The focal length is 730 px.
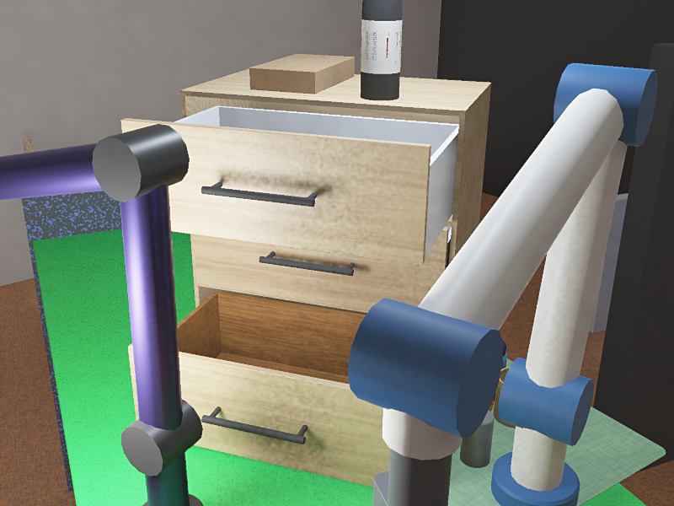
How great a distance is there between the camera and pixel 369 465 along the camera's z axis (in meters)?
1.038

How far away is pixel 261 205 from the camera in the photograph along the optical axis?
3.254 feet

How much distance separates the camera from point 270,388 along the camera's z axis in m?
1.046

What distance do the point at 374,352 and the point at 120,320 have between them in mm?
1067

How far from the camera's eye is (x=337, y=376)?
1321mm

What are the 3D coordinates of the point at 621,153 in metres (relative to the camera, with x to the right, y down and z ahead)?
(0.347, -0.122, 0.898)

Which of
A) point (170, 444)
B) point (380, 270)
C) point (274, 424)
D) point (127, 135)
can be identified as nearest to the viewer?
point (127, 135)

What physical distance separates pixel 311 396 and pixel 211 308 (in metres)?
0.373

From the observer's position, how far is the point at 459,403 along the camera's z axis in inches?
22.13

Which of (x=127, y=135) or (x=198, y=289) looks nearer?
(x=127, y=135)

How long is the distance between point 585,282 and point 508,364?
492 mm

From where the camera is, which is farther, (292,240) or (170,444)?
(292,240)

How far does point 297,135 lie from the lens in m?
0.939

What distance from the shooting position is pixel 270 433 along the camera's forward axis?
103.1cm

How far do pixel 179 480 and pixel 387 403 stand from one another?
43.3cm

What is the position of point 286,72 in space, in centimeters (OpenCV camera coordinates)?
(-8.0, -28.5, 115.8)

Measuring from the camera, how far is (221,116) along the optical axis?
1265mm
